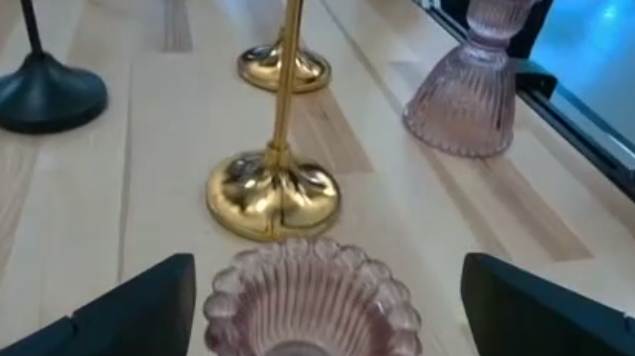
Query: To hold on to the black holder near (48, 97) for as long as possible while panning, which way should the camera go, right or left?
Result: Left.
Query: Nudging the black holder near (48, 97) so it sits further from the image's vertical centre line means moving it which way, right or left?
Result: Left.
